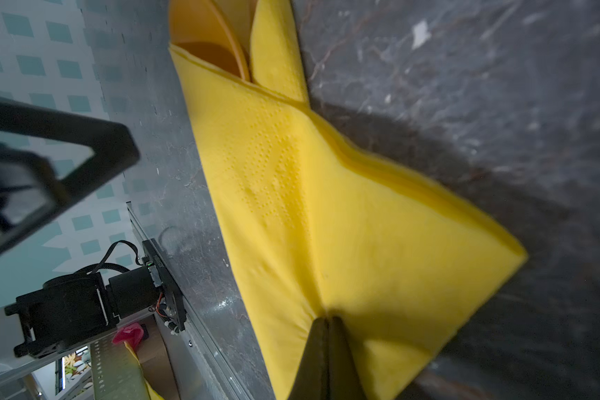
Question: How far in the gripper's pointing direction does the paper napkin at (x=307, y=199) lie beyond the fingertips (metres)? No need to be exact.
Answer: 0.01

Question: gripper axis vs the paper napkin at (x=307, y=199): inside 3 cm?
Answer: no

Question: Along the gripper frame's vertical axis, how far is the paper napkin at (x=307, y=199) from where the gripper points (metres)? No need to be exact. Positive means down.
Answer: -0.05

